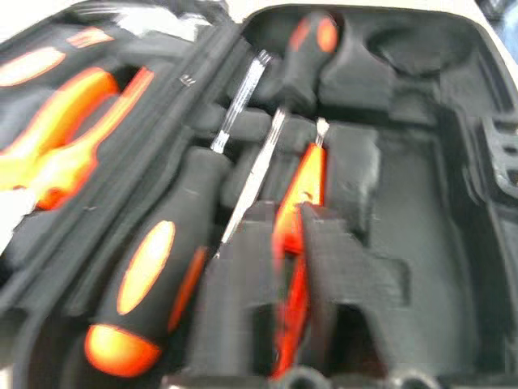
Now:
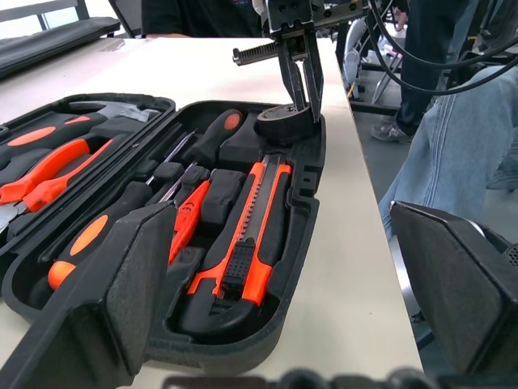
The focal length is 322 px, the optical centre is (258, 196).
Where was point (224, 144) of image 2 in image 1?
[331, 78]
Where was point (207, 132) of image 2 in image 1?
[294, 56]
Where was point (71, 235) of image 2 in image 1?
[112, 261]
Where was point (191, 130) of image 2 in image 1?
[259, 49]
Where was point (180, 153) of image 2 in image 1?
[256, 92]
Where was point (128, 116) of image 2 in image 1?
[166, 32]
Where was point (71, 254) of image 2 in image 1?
[120, 311]
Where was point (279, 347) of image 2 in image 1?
out of view
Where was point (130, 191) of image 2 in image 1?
[198, 169]
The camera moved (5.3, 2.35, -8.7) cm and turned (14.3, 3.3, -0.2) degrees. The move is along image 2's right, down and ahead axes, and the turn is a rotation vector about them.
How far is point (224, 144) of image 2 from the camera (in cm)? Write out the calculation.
Match in image 1: (331, 78)
Lens distortion: small
Without the rotation = (331, 78) rotated by (-14.3, -3.3, 0.2) degrees = (308, 164)
Parallax in x = 308 − 224 = 84 px
Pixels from centre = 308 − 258 = 50 px
Depth = (focal length × move right − pixels from centre × move ahead) ÷ parallax = (322 × 5.3 − 50 × (-8.7)) ÷ 84 = (1706.6 − (-435)) ÷ 84 = 2141.6 ÷ 84 = 25.5 cm
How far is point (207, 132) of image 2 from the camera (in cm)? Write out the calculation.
Match in image 1: (294, 56)
Lens distortion: small
Without the rotation = (294, 56) rotated by (-14.3, -3.3, 0.2) degrees = (274, 144)
Parallax in x = 274 − 207 = 67 px
Pixels from centre = 274 − 258 = 16 px
Depth = (focal length × move right − pixels from centre × move ahead) ÷ parallax = (322 × 5.3 − 16 × (-8.7)) ÷ 67 = (1706.6 − (-139.2)) ÷ 67 = 1845.8 ÷ 67 = 27.5 cm
